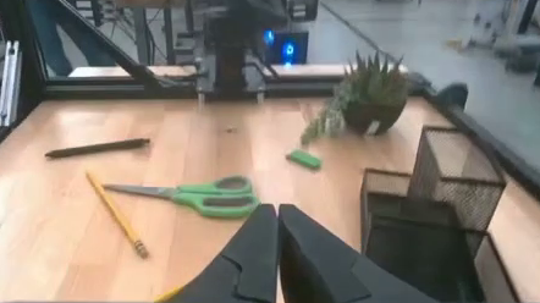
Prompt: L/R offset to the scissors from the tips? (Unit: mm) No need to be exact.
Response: Left: 28 mm

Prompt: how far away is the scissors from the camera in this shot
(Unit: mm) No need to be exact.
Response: 462 mm

